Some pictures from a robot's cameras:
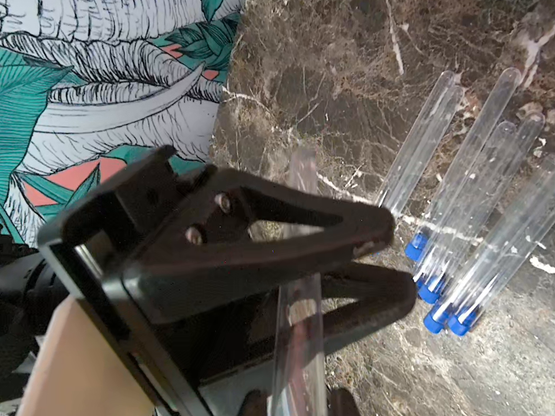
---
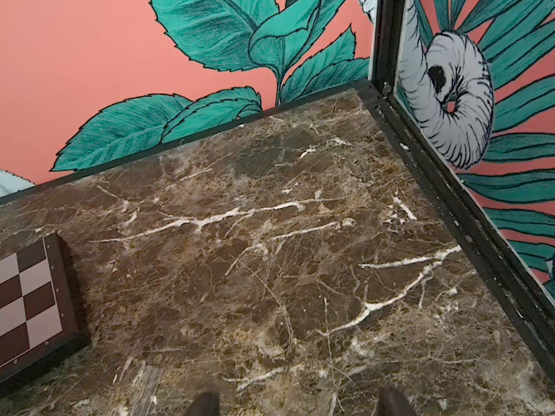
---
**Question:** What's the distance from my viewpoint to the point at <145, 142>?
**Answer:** 0.614 meters

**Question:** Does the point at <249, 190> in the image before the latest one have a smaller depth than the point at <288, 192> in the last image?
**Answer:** yes

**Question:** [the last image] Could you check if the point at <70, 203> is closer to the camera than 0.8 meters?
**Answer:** yes

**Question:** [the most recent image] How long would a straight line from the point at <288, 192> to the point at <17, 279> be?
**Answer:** 0.336 meters

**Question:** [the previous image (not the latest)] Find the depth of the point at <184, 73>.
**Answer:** 0.665 meters

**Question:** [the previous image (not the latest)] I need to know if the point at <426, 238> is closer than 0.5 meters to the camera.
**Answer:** yes

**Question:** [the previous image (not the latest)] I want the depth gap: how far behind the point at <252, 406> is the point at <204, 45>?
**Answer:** 0.573 meters

